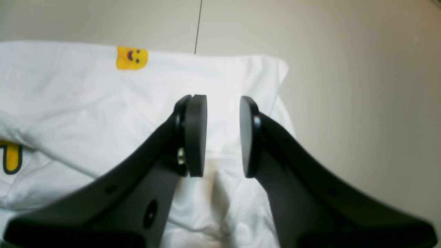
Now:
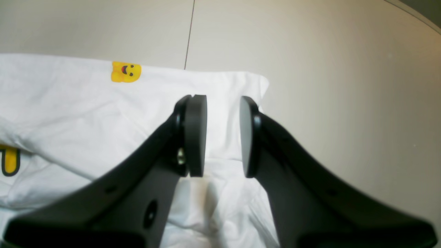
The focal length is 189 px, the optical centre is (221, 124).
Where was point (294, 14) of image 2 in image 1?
out of view
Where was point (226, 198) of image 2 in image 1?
[240, 198]
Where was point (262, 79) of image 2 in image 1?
[280, 63]
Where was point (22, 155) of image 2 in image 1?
[24, 152]
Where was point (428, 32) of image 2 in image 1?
out of view
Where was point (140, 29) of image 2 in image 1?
[146, 10]
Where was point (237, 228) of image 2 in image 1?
[251, 231]
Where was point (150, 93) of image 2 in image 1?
[157, 82]
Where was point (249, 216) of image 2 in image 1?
[265, 218]
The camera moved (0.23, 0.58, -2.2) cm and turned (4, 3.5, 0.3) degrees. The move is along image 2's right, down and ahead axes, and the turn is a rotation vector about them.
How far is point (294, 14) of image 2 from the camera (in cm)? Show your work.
Same point in image 1: out of view, so can't triangulate
Depth ~ 40.4 cm
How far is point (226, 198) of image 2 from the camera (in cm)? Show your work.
Same point in image 1: (240, 198)
Lens distortion: small
Corrected for the turn = (240, 198) rotated by (-4, -3.5, -0.3) degrees = (229, 213)
Disparity in y = 213 - 198 = 15 px
Pixels from centre = 213 - 124 = 89 px
Depth = (focal length * move down - pixels from centre * move ahead) / disparity = (189 * 0.58 - 89 * (-2.2)) / 15 = (109.62 - (-195.8)) / 15 = 305.42 / 15 = 20.4 cm
